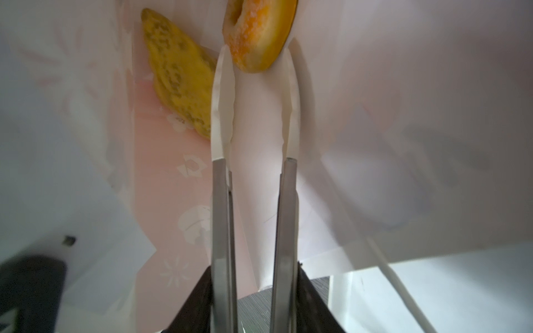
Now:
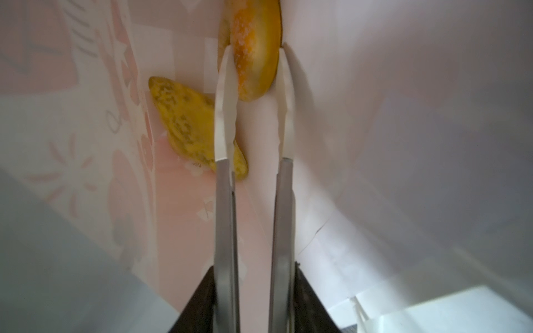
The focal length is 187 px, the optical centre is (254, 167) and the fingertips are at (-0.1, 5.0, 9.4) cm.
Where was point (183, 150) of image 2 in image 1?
[169, 101]
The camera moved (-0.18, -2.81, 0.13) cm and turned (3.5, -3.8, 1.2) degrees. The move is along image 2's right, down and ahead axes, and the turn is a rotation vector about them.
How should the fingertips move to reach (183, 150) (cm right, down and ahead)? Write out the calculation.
Same point in image 1: (169, 101)
Lens distortion: small, but non-square pixels can throw off triangulation
Depth by eye: about 20.8 cm
Right of the camera = (x - centre x) * depth / focal length = (183 - 254) * 20.8 / 187 = -7.9 cm
Down from the camera = (y - centre y) * depth / focal length = (150 - 167) * 20.8 / 187 = -1.9 cm
Offset = (right, down, depth) - fingertips = (-7.9, -1.9, 20.8) - (-0.1, 5.0, 9.4) = (-7.8, -6.9, 11.4) cm
Between the fingers? no
